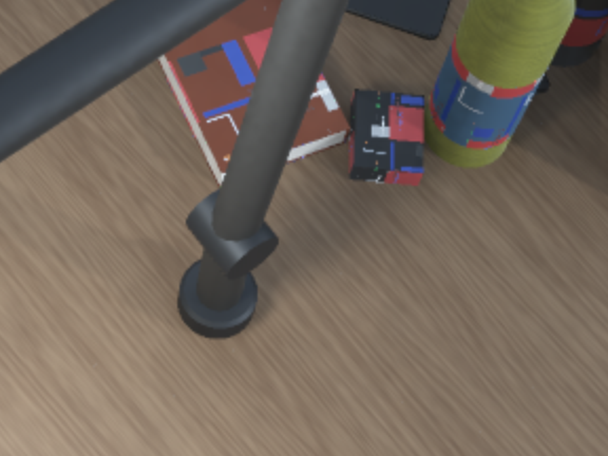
**At what distance from the camera does pixel column 226, row 125 appear? Answer in meters. No need to be exact.**
Seen from the camera, pixel column 226, row 125 lies at a depth of 1.6m.

**I want to know how far the box at pixel column 387, row 138 is from the camera. Answer in meters. No need to be exact.**
The depth of the box at pixel column 387, row 138 is 1.6m.

**depth of pixel column 461, row 89
Answer in meters. No need to be exact.**
The distance from the camera to pixel column 461, row 89 is 1.6m.

**Give me the depth of pixel column 188, row 271. Answer in meters. No need to be exact.**
The distance between the lens and pixel column 188, row 271 is 1.5m.

**Give me the direct distance from pixel column 184, row 319 to the box at pixel column 387, row 138. Answer in meters. No need to be exact.**
The vector from pixel column 184, row 319 to the box at pixel column 387, row 138 has a length of 0.3m.

